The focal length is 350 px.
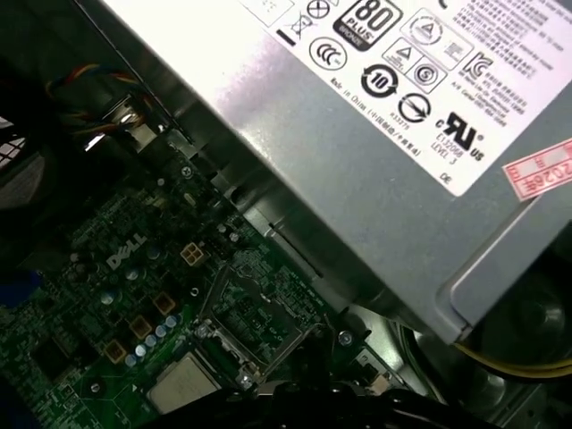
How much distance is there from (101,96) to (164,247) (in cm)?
8.6

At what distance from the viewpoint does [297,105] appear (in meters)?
0.066

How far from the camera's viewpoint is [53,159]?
5.60 inches

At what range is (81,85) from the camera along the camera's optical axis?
0.157 meters

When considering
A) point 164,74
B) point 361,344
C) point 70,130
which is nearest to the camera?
point 164,74

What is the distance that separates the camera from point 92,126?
0.541ft

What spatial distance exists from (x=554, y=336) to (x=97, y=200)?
279 millimetres

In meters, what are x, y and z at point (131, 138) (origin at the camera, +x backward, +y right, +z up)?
(-0.187, -0.082, 0.043)

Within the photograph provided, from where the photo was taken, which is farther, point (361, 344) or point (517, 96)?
point (361, 344)

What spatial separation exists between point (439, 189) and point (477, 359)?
11.9 centimetres

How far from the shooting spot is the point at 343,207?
6.2 centimetres

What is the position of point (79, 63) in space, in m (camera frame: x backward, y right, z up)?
(-0.135, -0.080, 0.060)

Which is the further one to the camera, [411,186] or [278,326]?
[278,326]

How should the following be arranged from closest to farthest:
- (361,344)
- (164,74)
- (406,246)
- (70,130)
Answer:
(406,246) < (164,74) < (70,130) < (361,344)

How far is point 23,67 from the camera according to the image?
12.9cm

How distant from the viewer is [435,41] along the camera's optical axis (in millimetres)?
67

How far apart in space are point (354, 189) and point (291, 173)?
11 millimetres

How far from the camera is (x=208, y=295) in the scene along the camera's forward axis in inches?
7.90

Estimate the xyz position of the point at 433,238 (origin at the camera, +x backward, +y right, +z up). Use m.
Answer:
(-0.060, 0.025, -0.003)

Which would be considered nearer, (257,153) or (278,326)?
(257,153)

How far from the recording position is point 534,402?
187 mm

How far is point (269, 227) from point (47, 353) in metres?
0.145

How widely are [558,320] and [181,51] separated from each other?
0.782ft
